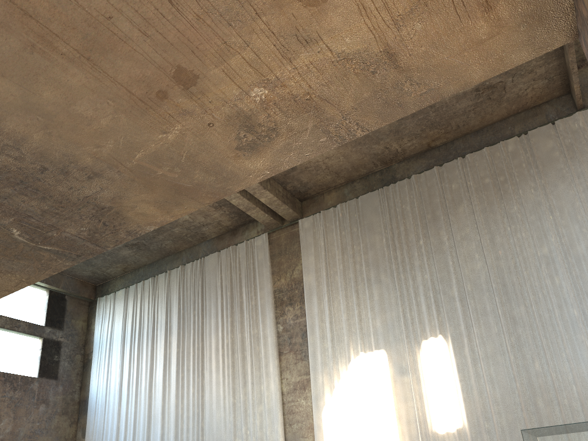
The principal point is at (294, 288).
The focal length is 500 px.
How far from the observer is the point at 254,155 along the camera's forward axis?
13.4 feet

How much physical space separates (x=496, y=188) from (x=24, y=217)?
10.0 m

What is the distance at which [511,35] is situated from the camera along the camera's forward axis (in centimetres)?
318

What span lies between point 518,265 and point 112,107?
951cm

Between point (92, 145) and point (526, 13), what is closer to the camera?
point (526, 13)

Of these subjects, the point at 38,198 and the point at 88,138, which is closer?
the point at 88,138

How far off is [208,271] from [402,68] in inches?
509

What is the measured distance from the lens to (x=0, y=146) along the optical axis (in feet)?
12.4

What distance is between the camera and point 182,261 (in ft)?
55.4

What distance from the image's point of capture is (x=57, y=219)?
474cm

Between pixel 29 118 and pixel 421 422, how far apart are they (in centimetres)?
953

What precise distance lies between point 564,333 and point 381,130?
6.12m

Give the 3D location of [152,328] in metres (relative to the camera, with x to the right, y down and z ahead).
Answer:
(-4.59, 1.30, 16.37)

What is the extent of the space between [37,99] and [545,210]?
33.5 feet

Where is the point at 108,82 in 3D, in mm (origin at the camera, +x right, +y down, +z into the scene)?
(-1210, -1345, 3298)

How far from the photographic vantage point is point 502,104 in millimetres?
11614

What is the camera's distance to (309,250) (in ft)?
45.6

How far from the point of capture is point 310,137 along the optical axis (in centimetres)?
393

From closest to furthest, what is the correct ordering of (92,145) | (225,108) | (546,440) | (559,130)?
(225,108) < (92,145) < (559,130) < (546,440)

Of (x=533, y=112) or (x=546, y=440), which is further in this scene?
(x=546, y=440)

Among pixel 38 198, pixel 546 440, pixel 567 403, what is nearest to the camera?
pixel 38 198

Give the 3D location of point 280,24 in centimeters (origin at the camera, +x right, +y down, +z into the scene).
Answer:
(-8, -156, 298)

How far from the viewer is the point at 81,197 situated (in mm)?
4452
